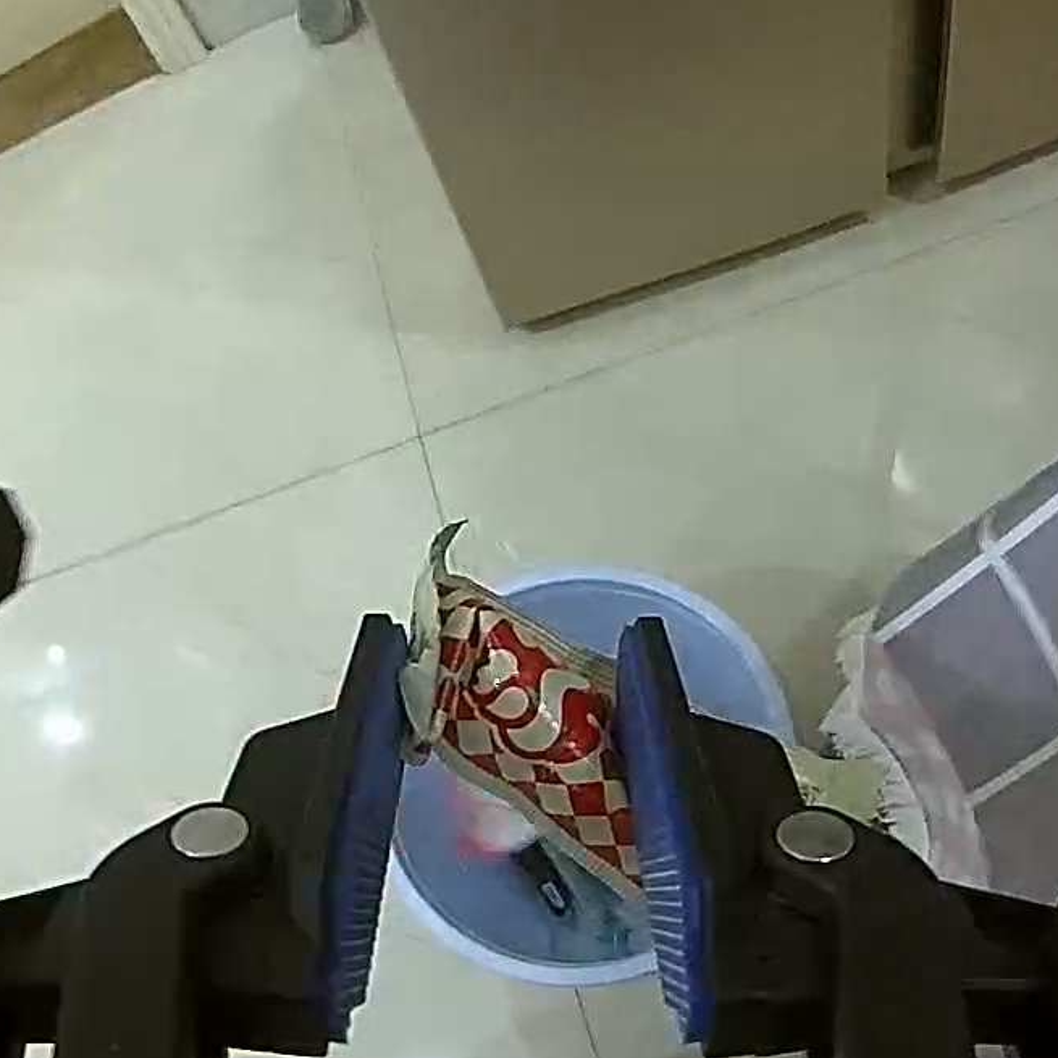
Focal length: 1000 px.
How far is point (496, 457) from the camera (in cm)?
94.3
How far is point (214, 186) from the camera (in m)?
1.261
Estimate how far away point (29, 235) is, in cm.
132.0
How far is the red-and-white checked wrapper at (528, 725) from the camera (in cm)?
12.4
